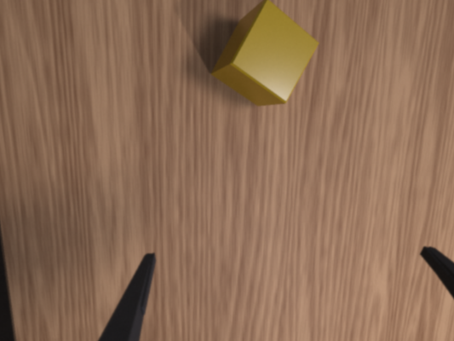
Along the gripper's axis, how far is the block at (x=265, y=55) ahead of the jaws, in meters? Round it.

0.12 meters

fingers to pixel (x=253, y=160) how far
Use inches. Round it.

6 inches

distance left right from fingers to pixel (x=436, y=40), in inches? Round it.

8 inches right

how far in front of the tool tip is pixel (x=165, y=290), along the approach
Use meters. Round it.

0.08 meters

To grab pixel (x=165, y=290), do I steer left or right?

left

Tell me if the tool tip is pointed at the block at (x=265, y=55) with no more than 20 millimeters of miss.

no

